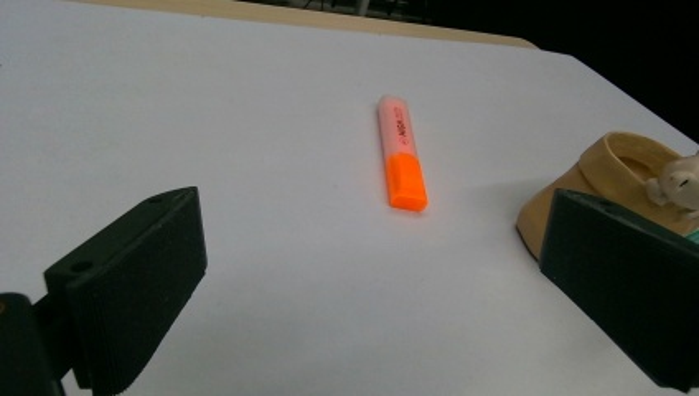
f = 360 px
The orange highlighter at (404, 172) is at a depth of 24cm.
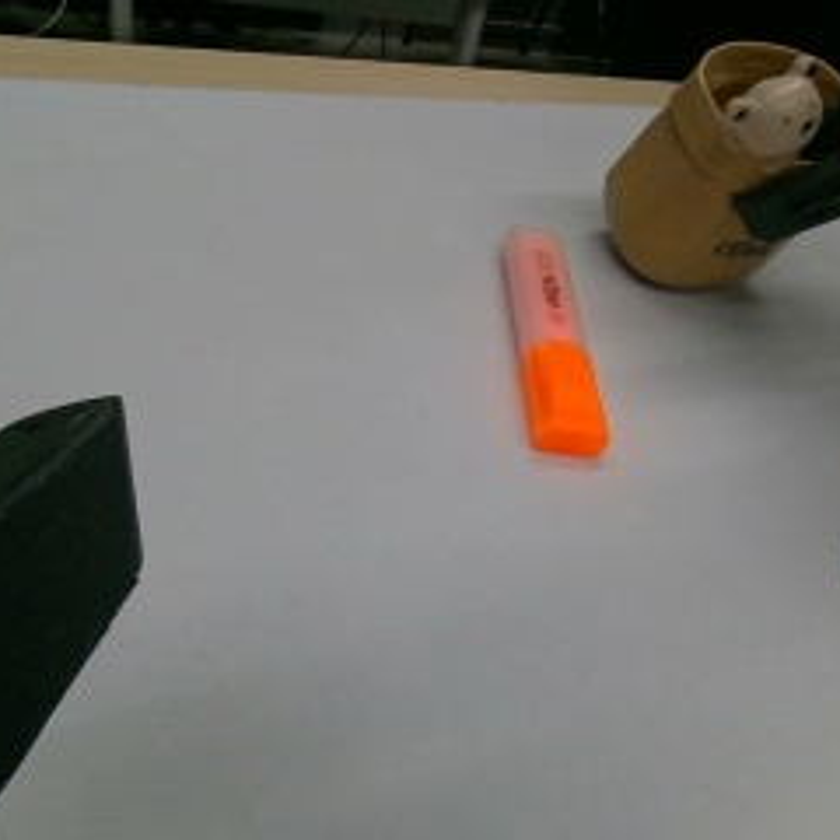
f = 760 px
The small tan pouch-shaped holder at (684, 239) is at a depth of 32cm.
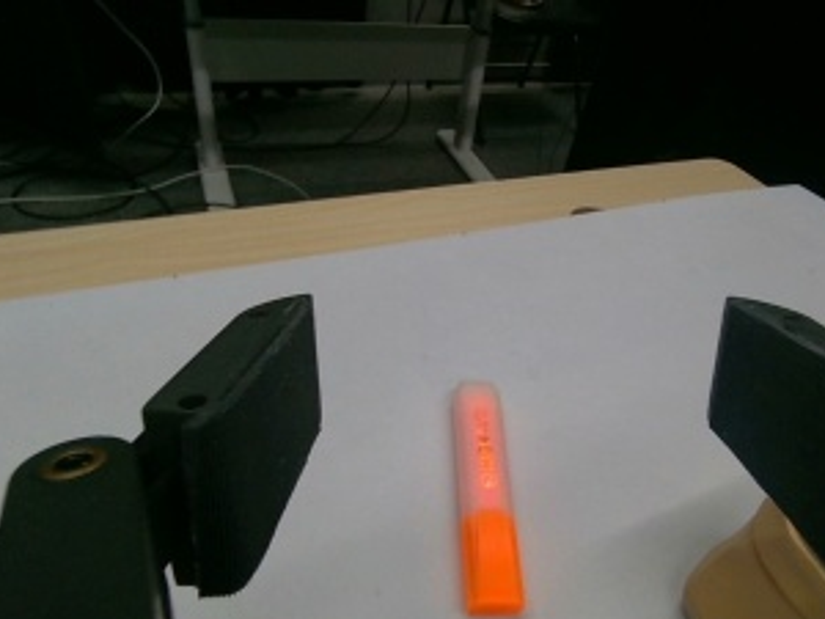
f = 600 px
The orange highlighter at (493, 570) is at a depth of 25cm.
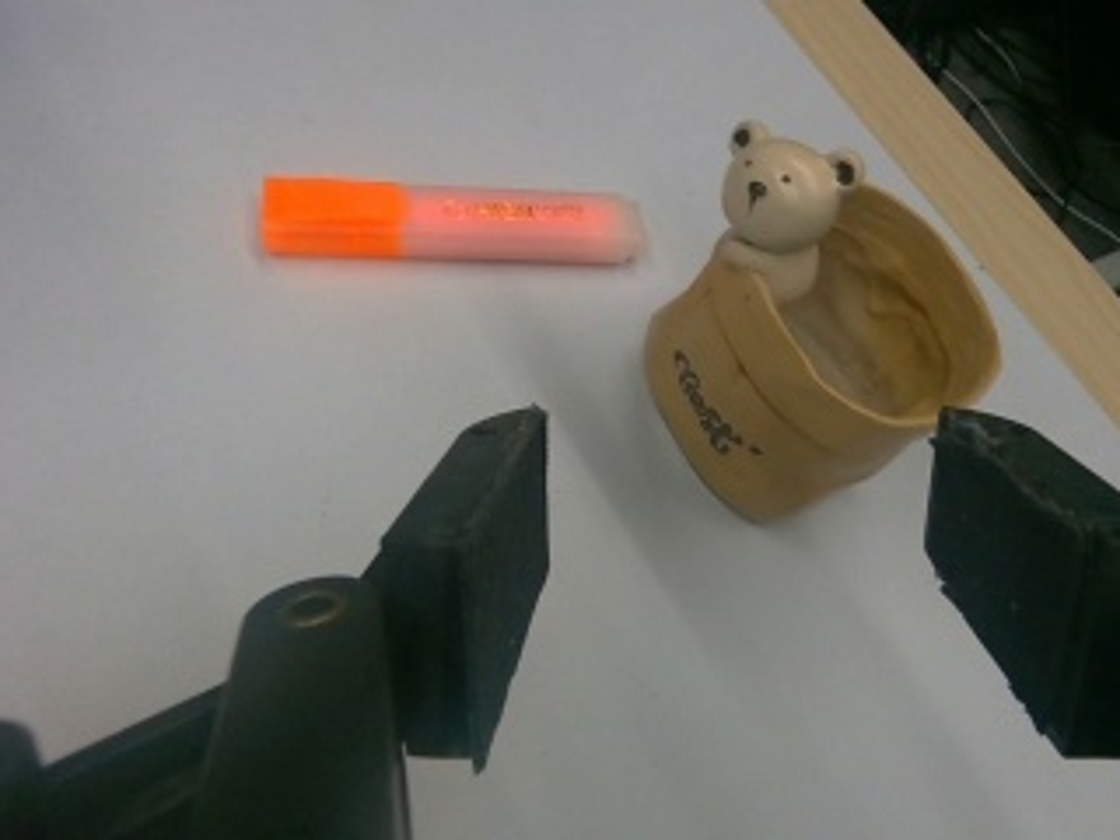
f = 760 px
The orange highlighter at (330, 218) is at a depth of 23cm.
